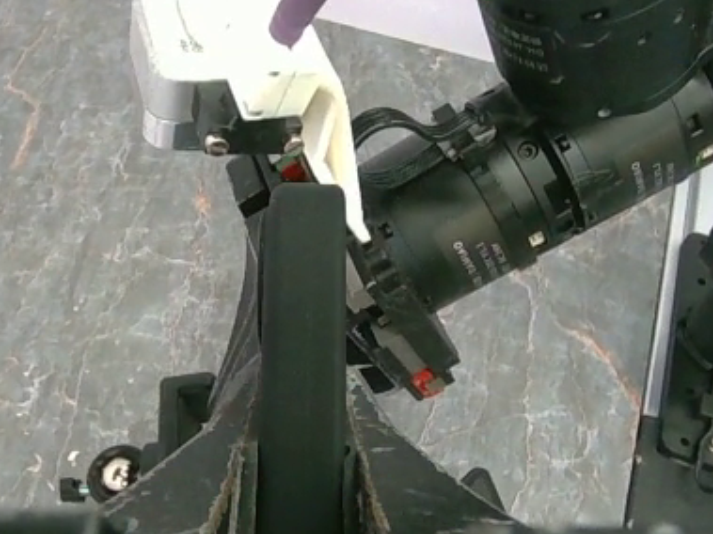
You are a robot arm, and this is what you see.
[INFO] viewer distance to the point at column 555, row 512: 47.7 cm
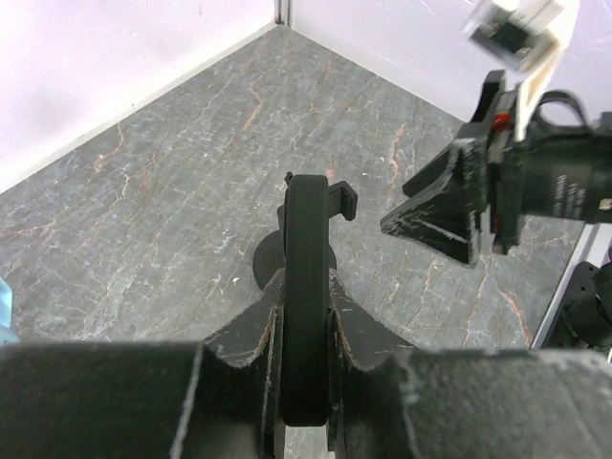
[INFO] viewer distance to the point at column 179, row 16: 64.8 cm
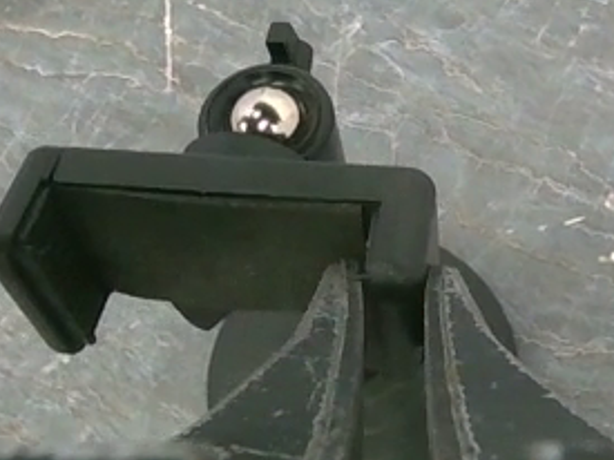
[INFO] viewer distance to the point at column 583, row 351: 31.5 cm
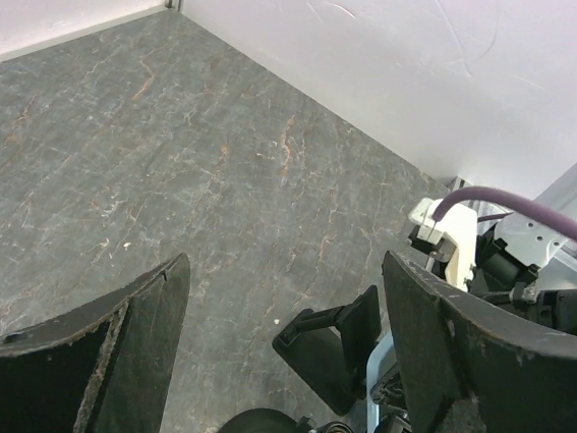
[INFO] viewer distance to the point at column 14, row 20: 60.7 cm
